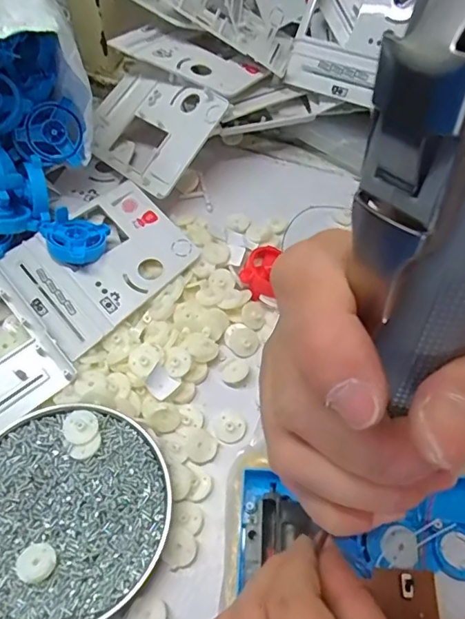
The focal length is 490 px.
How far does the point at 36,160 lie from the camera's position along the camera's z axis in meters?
0.406

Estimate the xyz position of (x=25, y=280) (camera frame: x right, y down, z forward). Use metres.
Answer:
(-0.171, -0.024, 0.403)

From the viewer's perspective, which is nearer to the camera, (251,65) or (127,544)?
(127,544)

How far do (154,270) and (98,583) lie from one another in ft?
0.785

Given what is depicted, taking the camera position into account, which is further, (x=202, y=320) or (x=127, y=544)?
(x=202, y=320)

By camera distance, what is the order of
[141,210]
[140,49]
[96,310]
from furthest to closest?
[140,49] → [141,210] → [96,310]

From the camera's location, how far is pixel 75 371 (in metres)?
0.366

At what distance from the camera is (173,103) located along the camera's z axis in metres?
0.479

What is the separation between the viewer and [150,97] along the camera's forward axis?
491mm

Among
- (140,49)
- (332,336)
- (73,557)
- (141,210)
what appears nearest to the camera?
(332,336)

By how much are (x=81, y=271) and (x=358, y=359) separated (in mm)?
340

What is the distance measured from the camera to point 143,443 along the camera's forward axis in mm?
337

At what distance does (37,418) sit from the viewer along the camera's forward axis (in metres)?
0.342

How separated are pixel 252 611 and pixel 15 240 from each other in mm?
341

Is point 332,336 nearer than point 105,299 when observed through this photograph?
Yes

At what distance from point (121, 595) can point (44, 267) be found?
25.3 centimetres

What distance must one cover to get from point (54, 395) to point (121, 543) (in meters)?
0.114

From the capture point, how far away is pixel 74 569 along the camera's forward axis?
303 millimetres

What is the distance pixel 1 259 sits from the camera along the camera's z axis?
40.5 cm

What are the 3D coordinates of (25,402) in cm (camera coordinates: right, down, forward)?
(-15.0, 6.8, 35.4)

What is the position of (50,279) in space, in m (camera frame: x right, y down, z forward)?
(-0.151, -0.025, 0.403)

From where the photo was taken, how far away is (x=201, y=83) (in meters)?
0.467

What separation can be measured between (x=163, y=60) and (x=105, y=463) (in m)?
0.384
